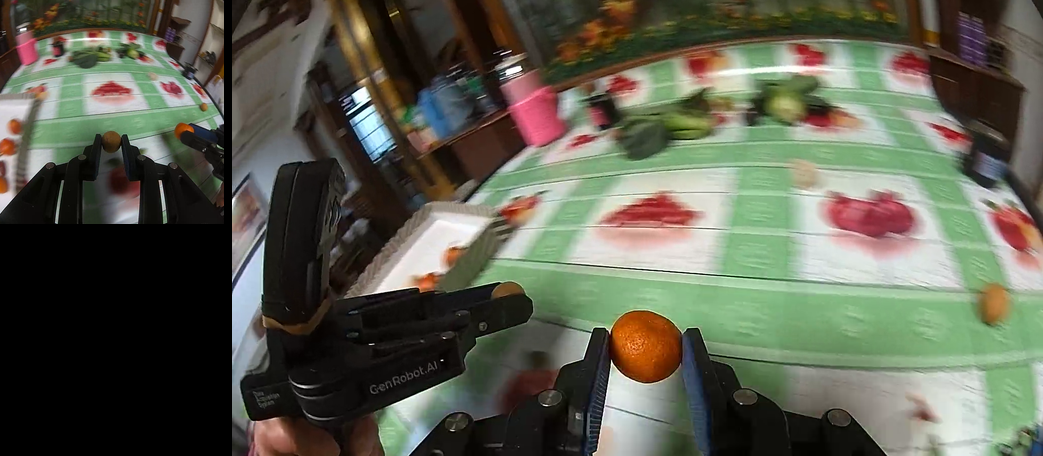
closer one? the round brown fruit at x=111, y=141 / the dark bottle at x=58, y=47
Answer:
the round brown fruit
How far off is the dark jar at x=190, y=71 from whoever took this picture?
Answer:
approx. 33.9 centimeters
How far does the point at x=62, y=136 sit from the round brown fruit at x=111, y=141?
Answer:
approx. 9.9 centimeters
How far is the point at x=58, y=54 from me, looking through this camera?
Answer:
approx. 33.7 centimeters
